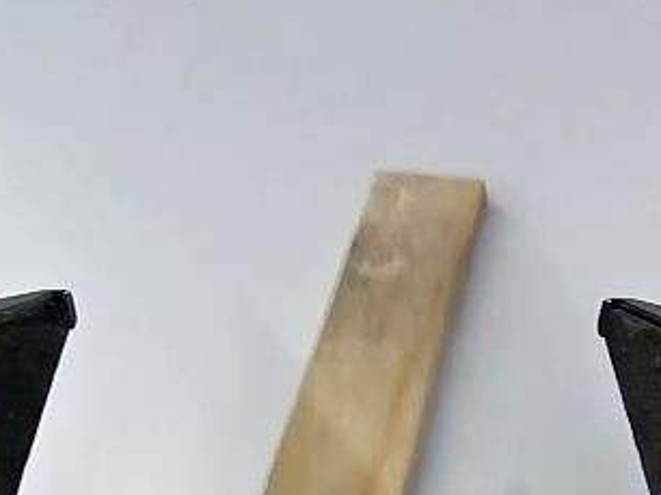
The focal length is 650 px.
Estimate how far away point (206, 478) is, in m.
0.13
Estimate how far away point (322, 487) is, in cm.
11.9
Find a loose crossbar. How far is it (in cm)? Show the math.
Position in the image: (353, 429)
Endpoints: (281, 437), (411, 483)
Apparent span = sqrt((411 - 281)^2 + (483 - 437)^2) = 138 px
Actual span: about 2.6 cm
Depth = focal length * actual span / apparent span = 650 * 2.6 / 138 = 12.2 cm
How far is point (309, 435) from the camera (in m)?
0.12
